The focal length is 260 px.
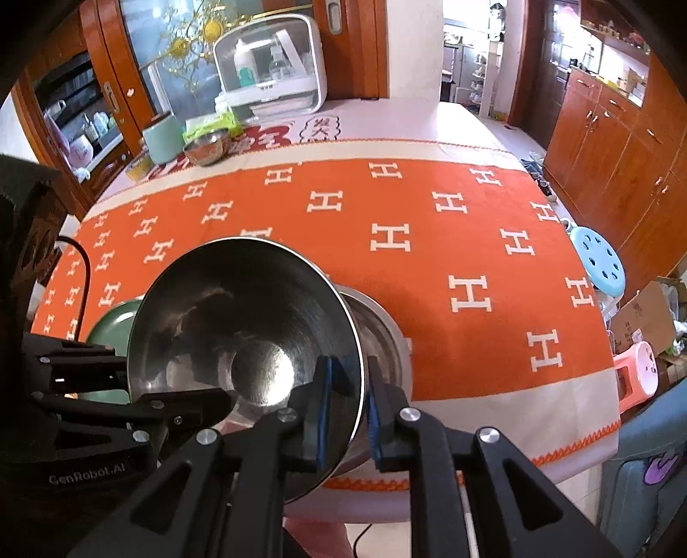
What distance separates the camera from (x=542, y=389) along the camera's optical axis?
0.629ft

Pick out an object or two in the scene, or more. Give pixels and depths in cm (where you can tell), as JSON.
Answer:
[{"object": "green plate", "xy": [112, 326]}, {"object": "small steel bowl", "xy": [206, 148], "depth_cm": 40.9}, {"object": "mint canister", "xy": [165, 137], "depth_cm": 46.6}, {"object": "white dish cabinet", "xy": [275, 65]}, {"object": "large steel bowl", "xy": [241, 326], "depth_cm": 15.6}]

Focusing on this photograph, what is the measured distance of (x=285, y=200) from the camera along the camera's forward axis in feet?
1.175

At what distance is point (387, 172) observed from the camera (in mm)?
376

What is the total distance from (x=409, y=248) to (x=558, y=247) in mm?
233

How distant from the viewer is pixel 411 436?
0.068 m

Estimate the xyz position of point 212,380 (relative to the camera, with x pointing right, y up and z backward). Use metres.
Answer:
(-0.085, -0.055, -0.148)

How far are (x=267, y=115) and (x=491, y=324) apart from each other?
0.686 metres

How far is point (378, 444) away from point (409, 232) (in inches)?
10.87

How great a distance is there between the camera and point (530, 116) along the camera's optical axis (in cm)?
190.2

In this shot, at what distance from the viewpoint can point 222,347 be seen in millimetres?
156

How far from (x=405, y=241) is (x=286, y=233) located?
147mm

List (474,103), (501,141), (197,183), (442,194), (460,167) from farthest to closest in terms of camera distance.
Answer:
(474,103) > (501,141) > (197,183) > (460,167) > (442,194)

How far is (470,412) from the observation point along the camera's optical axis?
195 mm

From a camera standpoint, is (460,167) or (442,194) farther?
(460,167)

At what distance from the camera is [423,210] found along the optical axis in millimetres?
325

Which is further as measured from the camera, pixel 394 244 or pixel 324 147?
pixel 324 147

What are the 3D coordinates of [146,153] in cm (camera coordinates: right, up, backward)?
(-56.8, 40.7, -50.6)
